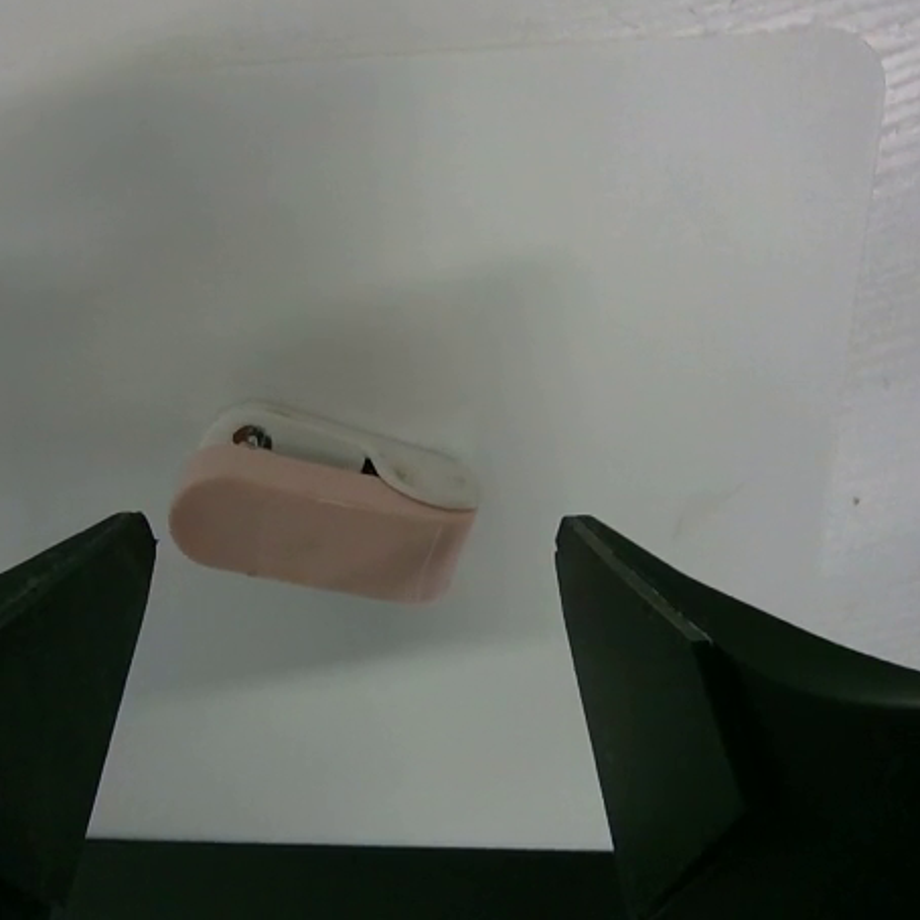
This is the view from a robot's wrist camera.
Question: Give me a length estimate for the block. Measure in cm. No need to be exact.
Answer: 6

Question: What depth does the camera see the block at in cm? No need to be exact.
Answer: 16

